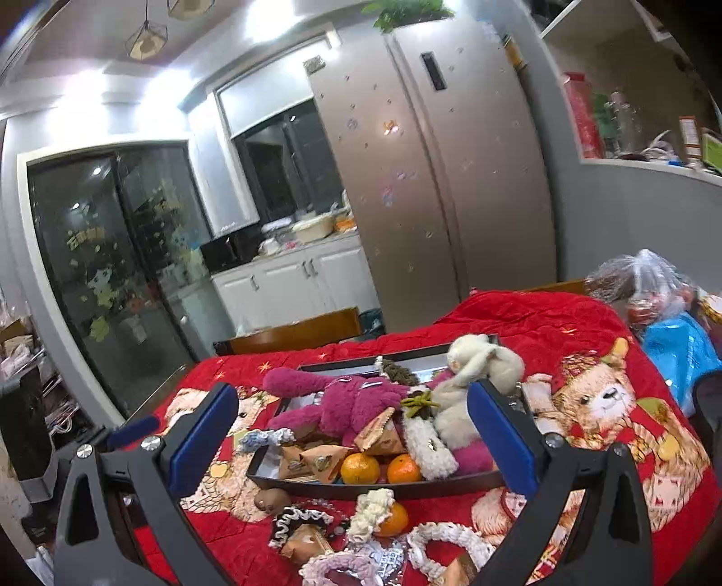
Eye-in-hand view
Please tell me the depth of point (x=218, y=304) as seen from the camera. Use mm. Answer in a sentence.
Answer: Point (x=218, y=304) has a depth from the camera of 2239 millimeters.
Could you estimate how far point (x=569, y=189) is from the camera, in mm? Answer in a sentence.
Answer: Point (x=569, y=189) is at a depth of 790 millimeters.
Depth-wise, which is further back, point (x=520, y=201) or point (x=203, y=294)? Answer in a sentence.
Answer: Of point (x=520, y=201) and point (x=203, y=294), the one farther from the camera is point (x=203, y=294).
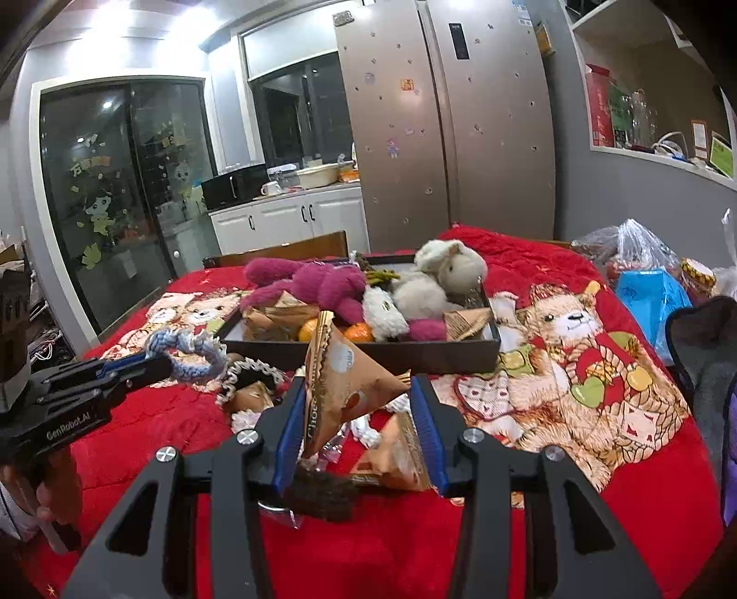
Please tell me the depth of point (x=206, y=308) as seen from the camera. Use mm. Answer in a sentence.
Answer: Point (x=206, y=308) has a depth from the camera of 465 millimeters.
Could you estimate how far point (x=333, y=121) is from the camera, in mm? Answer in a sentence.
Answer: Point (x=333, y=121) is at a depth of 1807 millimeters.
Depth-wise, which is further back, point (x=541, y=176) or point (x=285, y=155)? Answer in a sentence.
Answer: Of point (x=541, y=176) and point (x=285, y=155), the one farther from the camera is point (x=285, y=155).
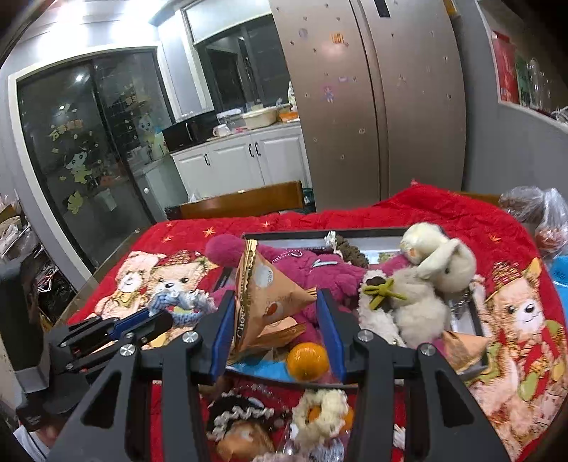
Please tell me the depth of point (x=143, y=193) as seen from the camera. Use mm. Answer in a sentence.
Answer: Point (x=143, y=193) has a depth from the camera of 1704 millimeters.
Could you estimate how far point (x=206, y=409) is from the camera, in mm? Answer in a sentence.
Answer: Point (x=206, y=409) is at a depth of 170 millimeters.
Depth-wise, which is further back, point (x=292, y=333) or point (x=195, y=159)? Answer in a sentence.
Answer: Of point (x=292, y=333) and point (x=195, y=159), the one farther from the camera is point (x=195, y=159).
